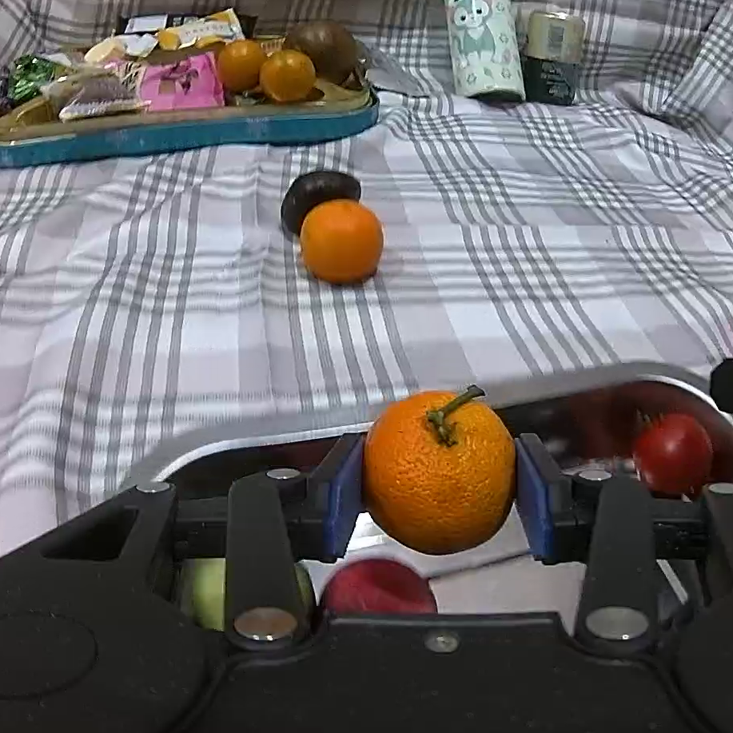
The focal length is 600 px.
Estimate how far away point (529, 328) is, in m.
0.283
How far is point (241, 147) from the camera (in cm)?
37.7
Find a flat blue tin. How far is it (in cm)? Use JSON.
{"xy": [183, 136], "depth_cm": 36.4}
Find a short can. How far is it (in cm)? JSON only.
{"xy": [552, 57], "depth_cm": 53.1}
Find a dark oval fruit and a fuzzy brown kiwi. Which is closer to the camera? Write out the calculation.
Dark oval fruit: at (316, 192), depth: about 29.1 cm
Fuzzy brown kiwi: at (323, 52), depth: about 41.5 cm
Comparison: 29.1 < 41.5
Answer: dark oval fruit
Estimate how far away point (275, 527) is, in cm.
8.1
